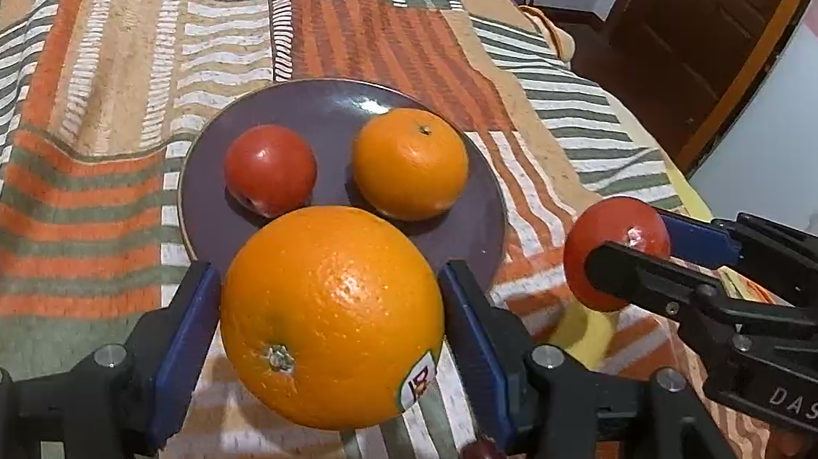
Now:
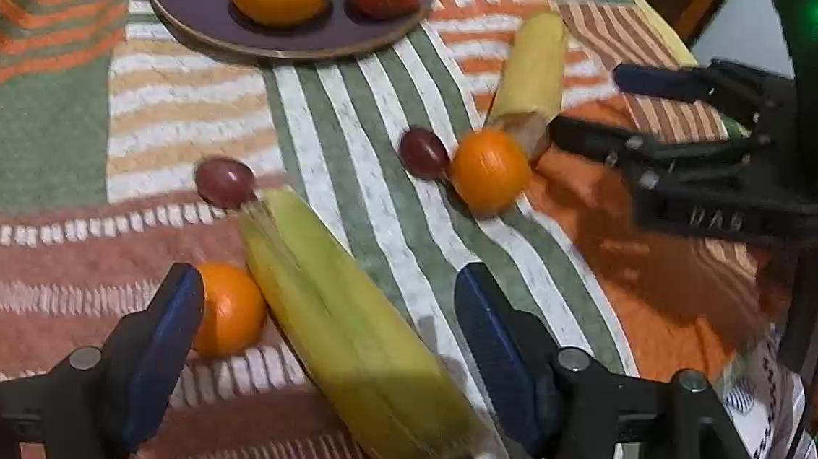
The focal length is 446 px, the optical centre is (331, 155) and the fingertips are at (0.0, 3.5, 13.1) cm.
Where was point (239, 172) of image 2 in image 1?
out of view
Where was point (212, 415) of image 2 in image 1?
out of view
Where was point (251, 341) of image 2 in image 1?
out of view
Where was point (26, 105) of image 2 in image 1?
[46, 362]
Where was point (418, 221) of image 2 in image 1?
out of view
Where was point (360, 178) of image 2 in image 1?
out of view
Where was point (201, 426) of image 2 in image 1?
out of view
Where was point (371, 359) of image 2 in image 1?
out of view
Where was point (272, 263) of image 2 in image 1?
out of view
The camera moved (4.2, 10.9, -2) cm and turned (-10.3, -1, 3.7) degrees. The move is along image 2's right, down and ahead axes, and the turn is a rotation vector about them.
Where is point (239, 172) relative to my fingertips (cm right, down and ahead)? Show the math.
Match in image 1: out of view, so can't triangulate
Depth ≈ 18.5 cm
Right of the camera = (x - centre x) · depth / focal length = (239 - 331) · 18.5 / 446 = -3.8 cm
Down from the camera = (y - centre y) · depth / focal length = (172 - 155) · 18.5 / 446 = 0.7 cm
From the fingertips = (right, down, depth) - fingertips = (-3.8, 0.7, 18.5) - (0.0, 3.5, 13.1) = (-3.8, -2.8, 5.4) cm
If I closed now, would that point be between the fingertips? no
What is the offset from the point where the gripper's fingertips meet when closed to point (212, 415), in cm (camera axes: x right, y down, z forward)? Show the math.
Match in image 1: out of view, so can't triangulate
Depth ≈ 13.0 cm
Right of the camera ≈ -4.1 cm
Down from the camera ≈ 8.9 cm
From the fingertips = (right, down, depth) - fingertips = (-4.1, 8.9, 13.0) - (0.0, 3.5, 13.1) = (-4.1, 5.4, -0.1) cm
If I closed now, would that point be between the fingertips? no
